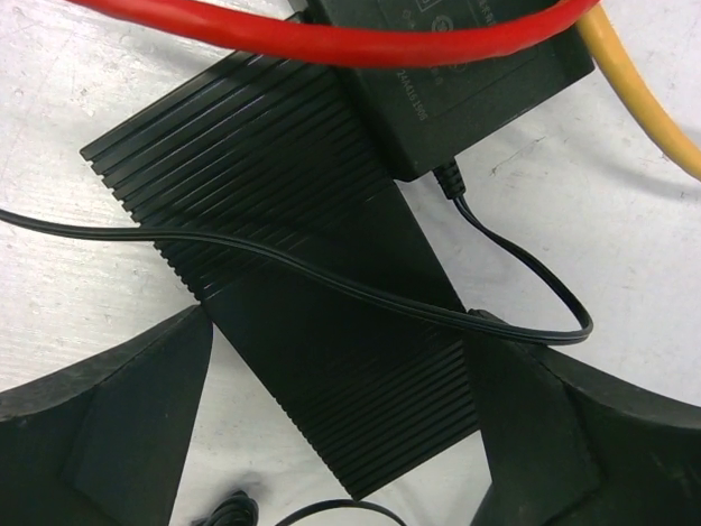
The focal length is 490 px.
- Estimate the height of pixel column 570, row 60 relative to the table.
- About 4 cm.
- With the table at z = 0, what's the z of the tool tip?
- About 2 cm.
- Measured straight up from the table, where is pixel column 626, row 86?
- About 5 cm.
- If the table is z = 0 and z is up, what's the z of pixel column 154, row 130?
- About 3 cm.
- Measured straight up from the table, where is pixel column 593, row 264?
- About 0 cm.
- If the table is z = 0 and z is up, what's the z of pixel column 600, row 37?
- About 5 cm.
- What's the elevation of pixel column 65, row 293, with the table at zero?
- About 0 cm.
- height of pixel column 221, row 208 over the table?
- About 3 cm.
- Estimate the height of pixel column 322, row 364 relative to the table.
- About 2 cm.
